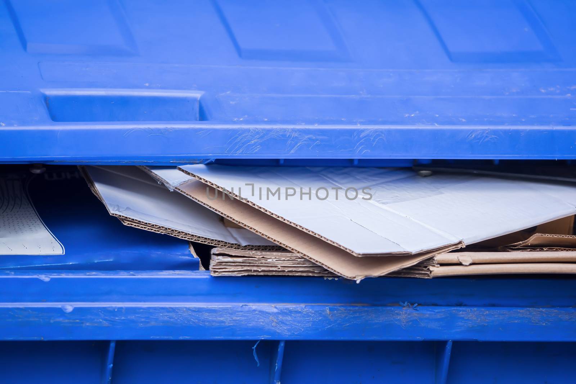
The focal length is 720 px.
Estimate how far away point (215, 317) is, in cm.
81.7
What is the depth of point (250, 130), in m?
0.827
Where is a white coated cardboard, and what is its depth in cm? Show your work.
Position in the image: (162, 207)
Edge pixels: (84, 167), (272, 245)
Size in the image = √((272 − 84)² + (245 − 167)²) = 204 px
Physical size ≈ 25.0 cm
Distance = focal length × physical size / size in the image = 720 × 25.0 / 204 = 88.2 cm
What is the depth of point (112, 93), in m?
0.931
